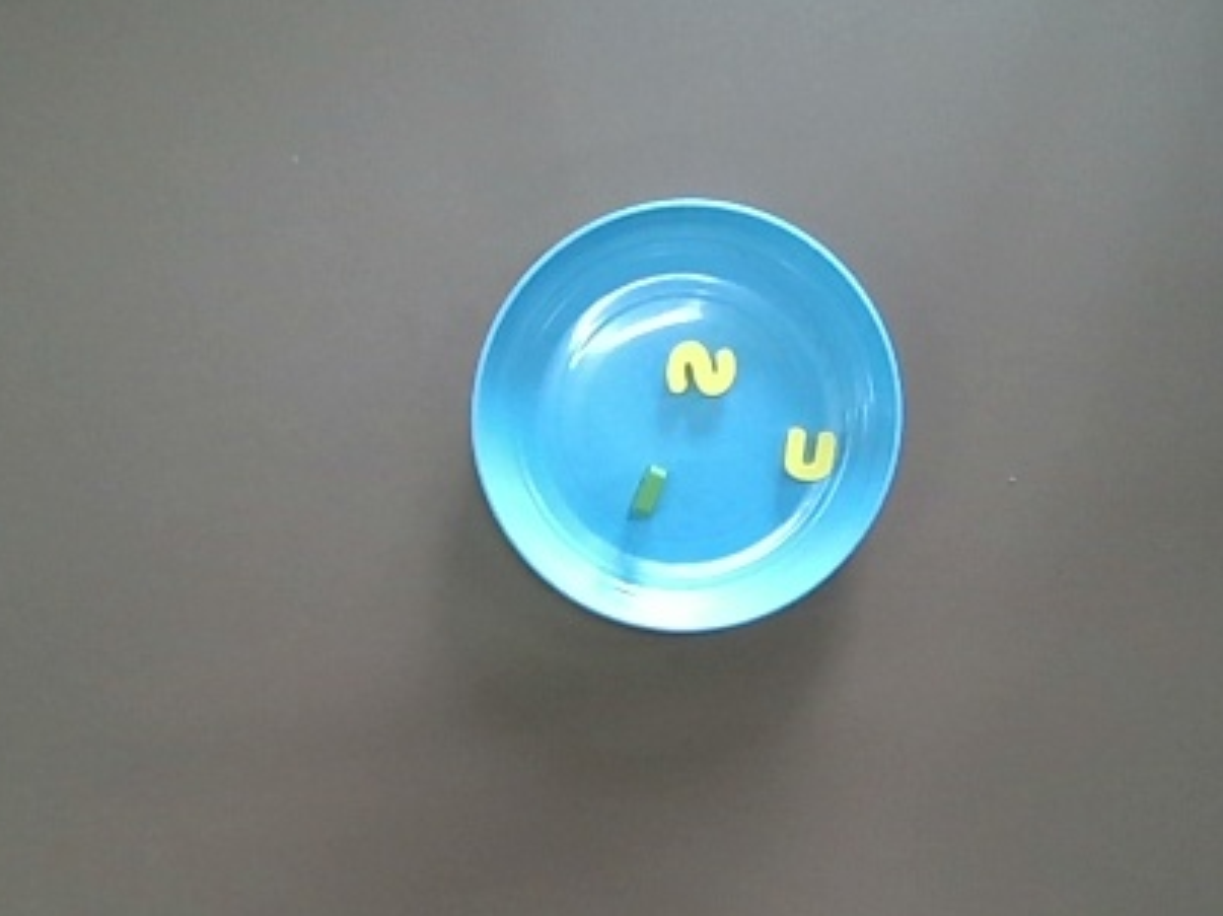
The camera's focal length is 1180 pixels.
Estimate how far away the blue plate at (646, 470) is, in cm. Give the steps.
True size ≈ 19.6 cm
Edge pixels: (687, 202), (687, 631)
Apparent size = 631 - 202 = 429 px
Depth = focal length × true size / apparent size = 1180 × 19.6 / 429 = 53.9 cm
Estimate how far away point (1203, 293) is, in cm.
56.0
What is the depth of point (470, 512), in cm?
56.9
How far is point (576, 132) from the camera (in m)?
0.550
